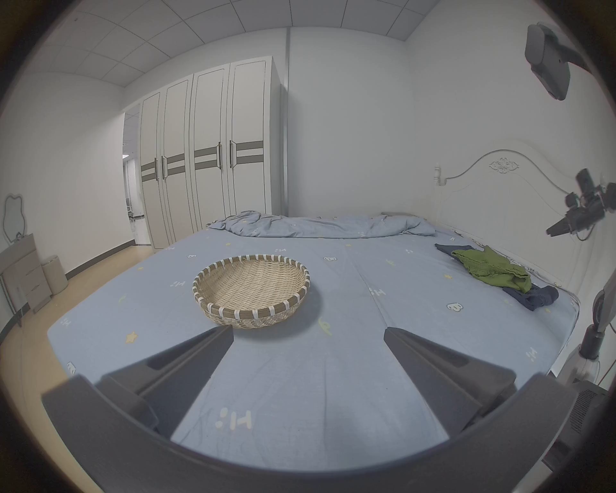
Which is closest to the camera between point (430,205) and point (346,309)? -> point (346,309)
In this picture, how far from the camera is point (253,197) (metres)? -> about 1.4m
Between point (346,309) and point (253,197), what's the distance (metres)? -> about 1.3m
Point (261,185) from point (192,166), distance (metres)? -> about 0.7m
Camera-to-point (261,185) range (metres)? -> about 1.3m
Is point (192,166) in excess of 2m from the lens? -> no
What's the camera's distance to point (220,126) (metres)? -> about 1.1m
